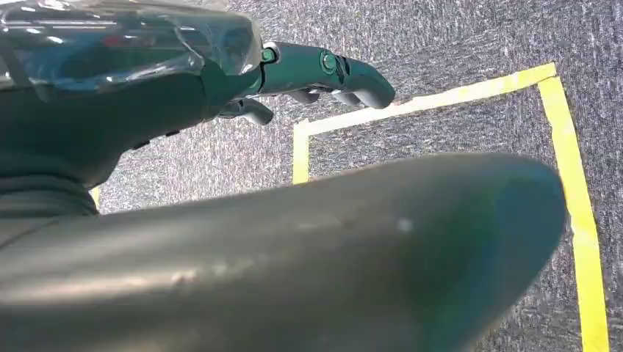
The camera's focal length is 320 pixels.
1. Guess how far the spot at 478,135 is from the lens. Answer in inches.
I'd estimate 19.8 inches.
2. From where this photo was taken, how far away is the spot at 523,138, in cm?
That's 47.4 centimeters.
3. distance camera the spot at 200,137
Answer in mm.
The spot at 200,137 sits about 824 millimeters away.
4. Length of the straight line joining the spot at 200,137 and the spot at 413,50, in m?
Around 0.558 meters, point to point.
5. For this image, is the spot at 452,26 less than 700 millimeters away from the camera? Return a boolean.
true
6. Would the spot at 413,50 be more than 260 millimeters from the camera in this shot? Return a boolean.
true
